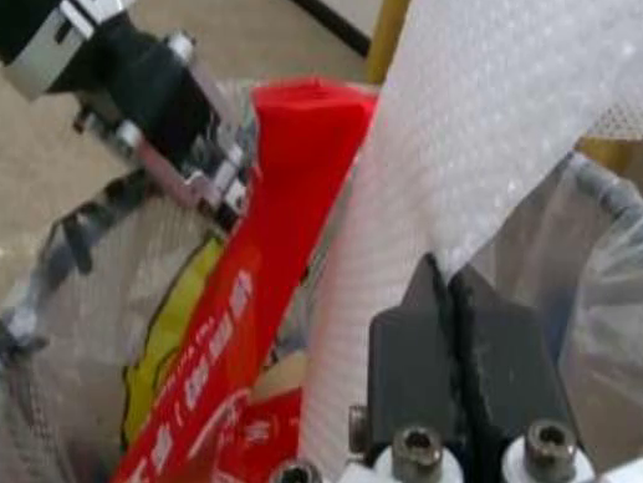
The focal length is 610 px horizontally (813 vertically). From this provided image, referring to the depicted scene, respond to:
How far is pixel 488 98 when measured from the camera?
0.131 metres

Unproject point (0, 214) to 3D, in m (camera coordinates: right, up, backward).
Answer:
(-0.419, 0.025, -0.854)

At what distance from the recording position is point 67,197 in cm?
91.7

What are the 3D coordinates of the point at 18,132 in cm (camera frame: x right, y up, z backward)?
(-46.2, 12.4, -100.1)

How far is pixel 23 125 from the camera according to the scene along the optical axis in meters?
1.018

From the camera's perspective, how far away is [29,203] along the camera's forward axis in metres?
0.889

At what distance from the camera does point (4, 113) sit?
1.024 metres

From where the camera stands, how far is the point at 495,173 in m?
0.130

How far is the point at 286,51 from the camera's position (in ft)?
5.477

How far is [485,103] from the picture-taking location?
132 millimetres

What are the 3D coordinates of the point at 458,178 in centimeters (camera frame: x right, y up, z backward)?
(3.2, 1.1, -13.7)

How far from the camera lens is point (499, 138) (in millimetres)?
129
